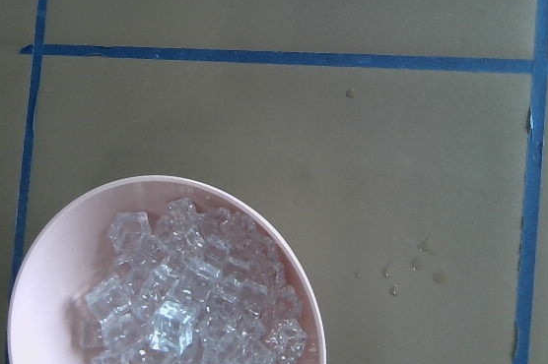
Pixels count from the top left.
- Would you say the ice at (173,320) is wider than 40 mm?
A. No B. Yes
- A. No
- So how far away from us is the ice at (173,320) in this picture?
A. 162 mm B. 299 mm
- B. 299 mm
